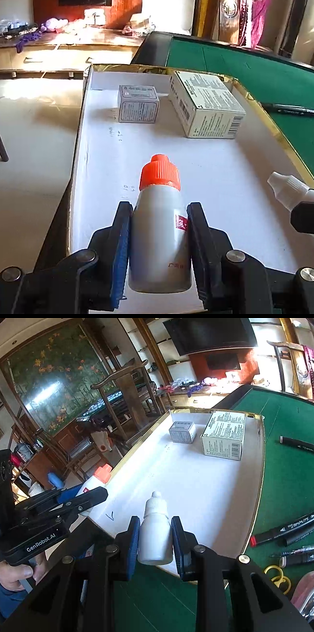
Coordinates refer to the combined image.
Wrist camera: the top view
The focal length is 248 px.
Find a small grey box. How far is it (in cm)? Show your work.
Location: (138, 104)
Edge pixels: (117, 103), (158, 104)
Size in the image = sqrt((158 - 117)^2 + (104 - 103)^2) = 41 px
Real size ≈ 4.7 cm
Distance = focal length * real size / size in the image = 248 * 4.7 / 41 = 28.4 cm
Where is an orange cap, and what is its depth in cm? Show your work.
Location: (160, 174)
Edge pixels: (141, 172), (178, 172)
Size in the image = 178 - 141 = 37 px
Real size ≈ 1.8 cm
Distance = focal length * real size / size in the image = 248 * 1.8 / 37 = 12.1 cm
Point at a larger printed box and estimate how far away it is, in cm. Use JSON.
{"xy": [207, 110], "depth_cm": 27.0}
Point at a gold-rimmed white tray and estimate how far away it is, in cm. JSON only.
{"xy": [274, 132], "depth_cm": 28.3}
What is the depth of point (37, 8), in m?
1.879
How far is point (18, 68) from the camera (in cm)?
183.4
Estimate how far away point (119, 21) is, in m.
2.013
